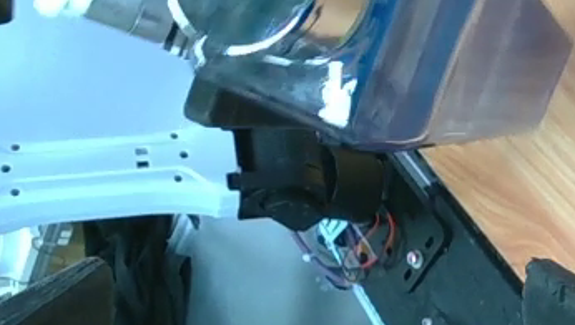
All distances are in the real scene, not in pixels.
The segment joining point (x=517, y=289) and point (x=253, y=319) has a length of 0.36 meters.
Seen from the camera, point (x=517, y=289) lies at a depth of 0.49 meters.
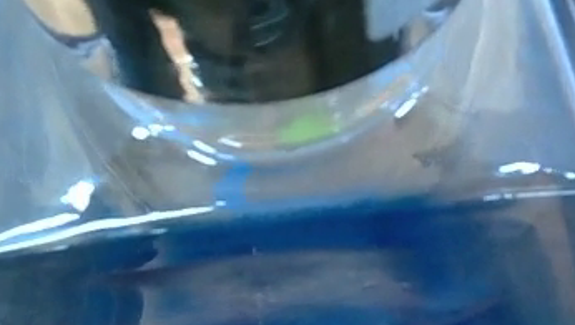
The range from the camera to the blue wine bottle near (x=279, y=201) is 0.06 meters.
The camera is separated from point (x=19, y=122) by 0.07 meters.
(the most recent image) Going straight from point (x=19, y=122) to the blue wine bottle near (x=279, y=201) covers 0.03 meters.
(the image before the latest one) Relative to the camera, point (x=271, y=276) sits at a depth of 0.76 meters.
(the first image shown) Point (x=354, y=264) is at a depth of 0.63 meters.
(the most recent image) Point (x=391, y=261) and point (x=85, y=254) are 0.03 meters apart.
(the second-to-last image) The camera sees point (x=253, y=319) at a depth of 0.78 meters.
